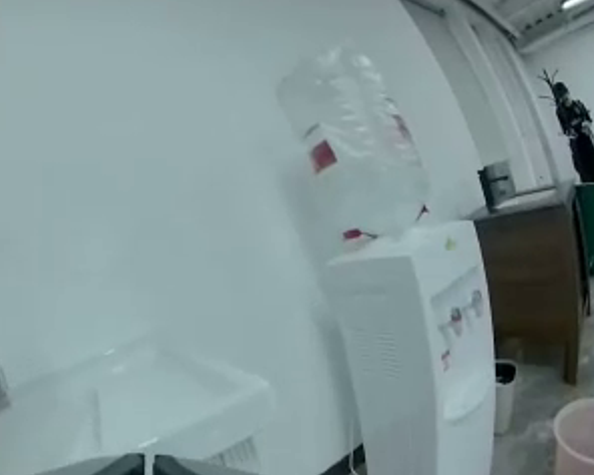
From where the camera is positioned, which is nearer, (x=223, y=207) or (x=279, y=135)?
(x=223, y=207)

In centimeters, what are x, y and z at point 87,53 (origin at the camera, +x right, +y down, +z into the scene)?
(-57.1, -62.4, 76.1)

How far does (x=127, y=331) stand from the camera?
2.168 feet

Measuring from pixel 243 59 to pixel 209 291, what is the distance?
2.821 ft

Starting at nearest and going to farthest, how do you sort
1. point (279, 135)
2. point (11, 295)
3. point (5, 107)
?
point (11, 295)
point (5, 107)
point (279, 135)

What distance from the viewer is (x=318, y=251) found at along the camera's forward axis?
1090 mm

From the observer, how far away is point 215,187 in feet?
2.976

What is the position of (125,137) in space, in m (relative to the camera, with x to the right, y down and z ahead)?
(-0.453, -0.309, 0.773)

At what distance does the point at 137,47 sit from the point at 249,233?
717 mm

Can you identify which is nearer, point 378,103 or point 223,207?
point 378,103

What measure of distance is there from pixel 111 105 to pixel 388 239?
823mm

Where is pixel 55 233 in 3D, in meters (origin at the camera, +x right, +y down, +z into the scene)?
(-0.583, -0.038, 0.601)

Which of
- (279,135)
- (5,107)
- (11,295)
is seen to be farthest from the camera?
(279,135)

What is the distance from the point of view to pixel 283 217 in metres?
1.031

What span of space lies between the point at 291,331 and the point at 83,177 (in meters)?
0.772

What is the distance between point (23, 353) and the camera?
48.3 centimetres

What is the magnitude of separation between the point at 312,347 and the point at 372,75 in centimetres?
78.1

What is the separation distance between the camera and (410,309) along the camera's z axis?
2.235 feet

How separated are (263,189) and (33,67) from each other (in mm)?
813

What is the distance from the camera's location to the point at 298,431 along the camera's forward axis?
920 millimetres

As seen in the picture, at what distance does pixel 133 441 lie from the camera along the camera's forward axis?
0.234 meters

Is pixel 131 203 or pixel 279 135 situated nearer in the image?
pixel 131 203

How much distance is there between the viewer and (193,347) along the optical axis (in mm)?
763
